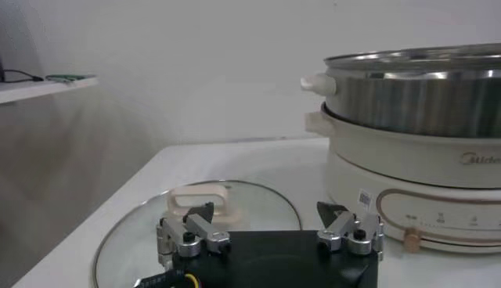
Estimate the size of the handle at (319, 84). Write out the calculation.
Physical span: about 4.6 cm
Edge pixels: (300, 84), (336, 84)
Apparent span = 336 - 300 = 36 px
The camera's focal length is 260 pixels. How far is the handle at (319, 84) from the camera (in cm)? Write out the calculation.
Distance from the camera = focal length * physical span / apparent span = 260 * 4.6 / 36 = 33.2 cm
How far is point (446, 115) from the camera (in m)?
0.24
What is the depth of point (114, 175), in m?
0.81
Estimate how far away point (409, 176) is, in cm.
28.2
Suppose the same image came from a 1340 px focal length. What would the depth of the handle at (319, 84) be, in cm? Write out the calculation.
Distance from the camera = focal length * physical span / apparent span = 1340 * 4.6 / 36 = 171.2 cm
